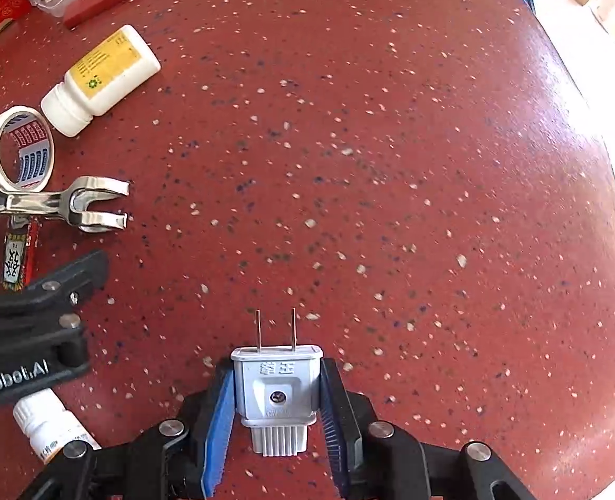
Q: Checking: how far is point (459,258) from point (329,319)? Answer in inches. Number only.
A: 2.6
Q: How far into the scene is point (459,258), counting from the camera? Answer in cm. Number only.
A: 13.8
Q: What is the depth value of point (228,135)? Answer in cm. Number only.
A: 14.5
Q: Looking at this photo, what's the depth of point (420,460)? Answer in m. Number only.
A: 0.061
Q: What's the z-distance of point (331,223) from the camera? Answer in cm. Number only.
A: 14.0
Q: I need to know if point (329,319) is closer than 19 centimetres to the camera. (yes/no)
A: yes
